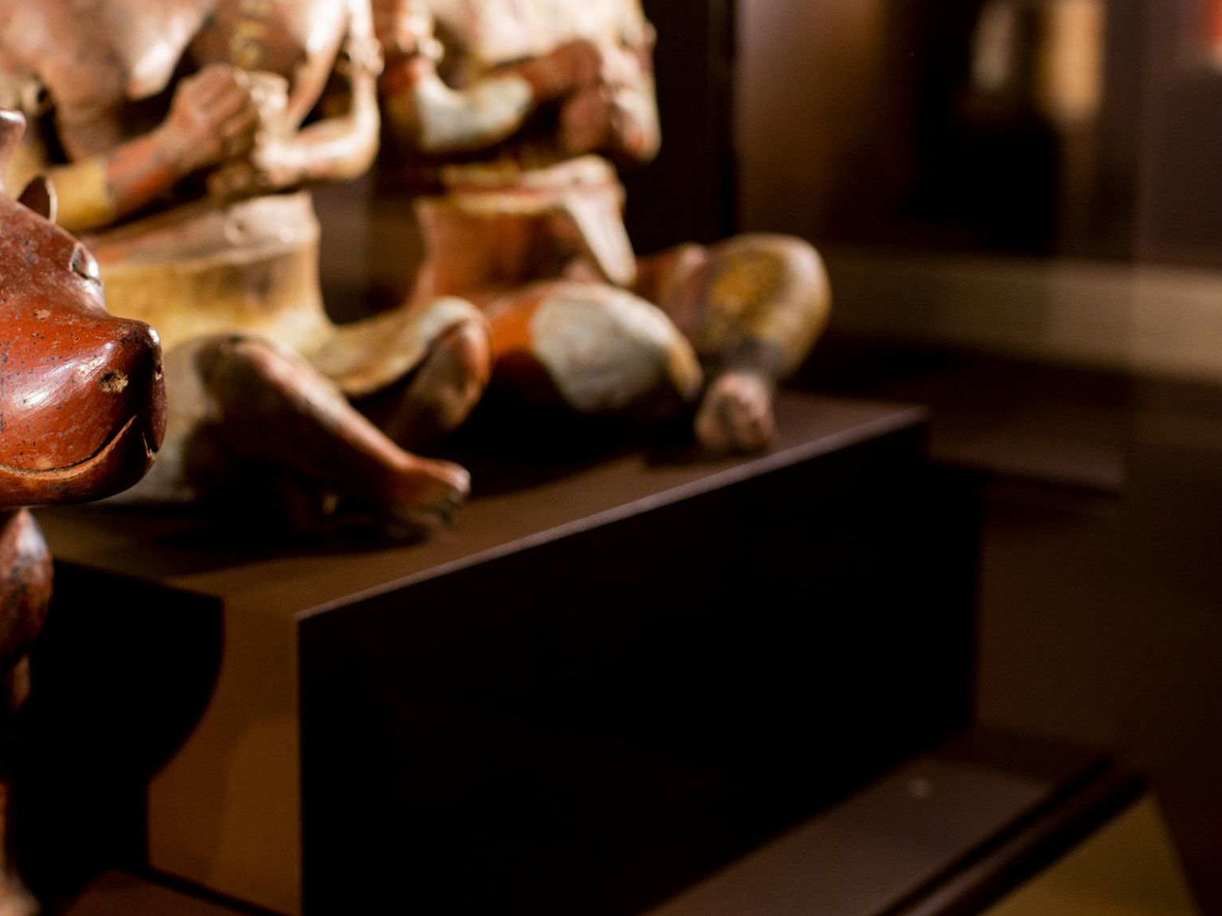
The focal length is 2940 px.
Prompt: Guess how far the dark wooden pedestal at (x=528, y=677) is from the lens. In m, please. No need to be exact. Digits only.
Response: 1.3

